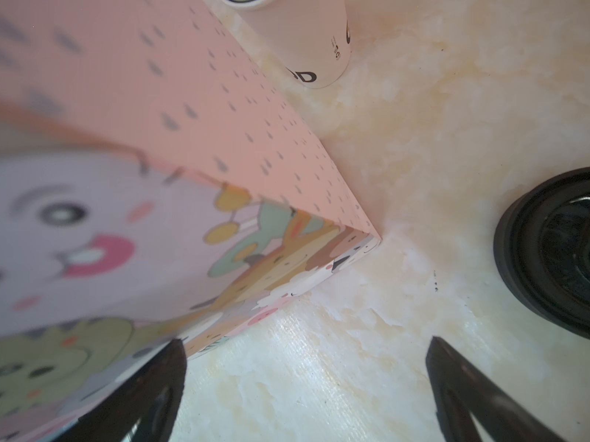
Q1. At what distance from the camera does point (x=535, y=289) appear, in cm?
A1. 13.8 cm

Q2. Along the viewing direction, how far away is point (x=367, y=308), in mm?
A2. 207 mm

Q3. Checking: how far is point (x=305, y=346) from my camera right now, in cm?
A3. 22.8 cm

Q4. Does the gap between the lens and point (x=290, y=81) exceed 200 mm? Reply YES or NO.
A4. YES

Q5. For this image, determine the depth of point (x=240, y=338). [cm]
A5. 25.9 cm

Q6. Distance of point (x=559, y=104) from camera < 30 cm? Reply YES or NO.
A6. YES

